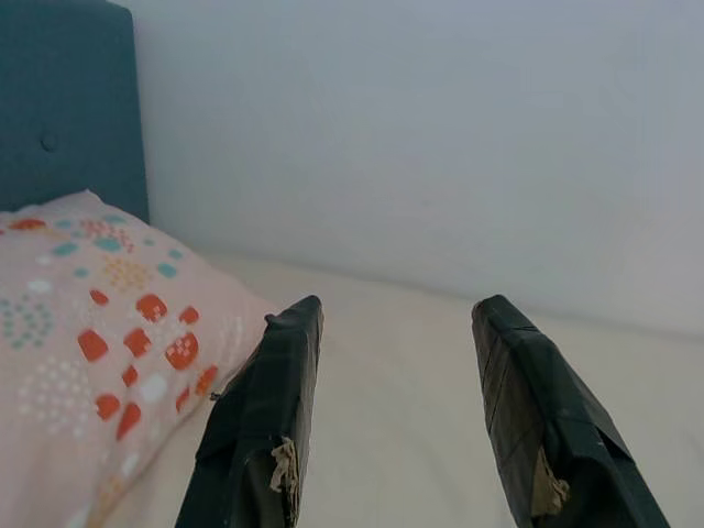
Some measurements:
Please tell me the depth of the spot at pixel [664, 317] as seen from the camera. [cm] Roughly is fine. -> 79 cm
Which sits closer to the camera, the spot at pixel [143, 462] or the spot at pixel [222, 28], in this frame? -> The spot at pixel [143, 462]
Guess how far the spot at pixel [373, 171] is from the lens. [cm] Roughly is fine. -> 80 cm
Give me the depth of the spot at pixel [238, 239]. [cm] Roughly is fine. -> 88 cm
